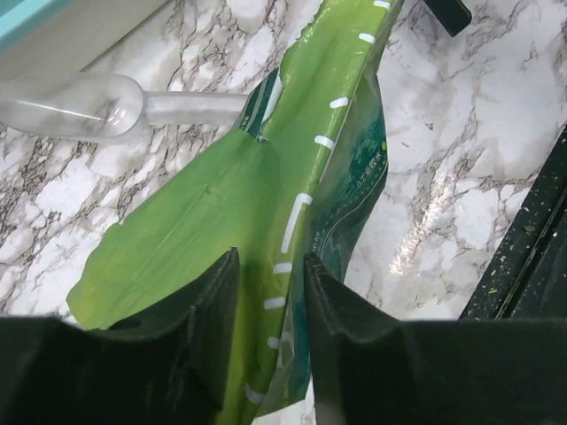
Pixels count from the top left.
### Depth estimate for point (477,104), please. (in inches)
About 13.1 inches.

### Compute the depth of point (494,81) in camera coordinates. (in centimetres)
I'd say 33.6 centimetres.

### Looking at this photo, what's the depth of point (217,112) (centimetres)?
Roughly 30.6 centimetres from the viewpoint.

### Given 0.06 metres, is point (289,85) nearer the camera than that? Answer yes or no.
No.

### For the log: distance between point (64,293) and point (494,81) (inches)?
Roughly 17.7 inches.

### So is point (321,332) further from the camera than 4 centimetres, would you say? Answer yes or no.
Yes.

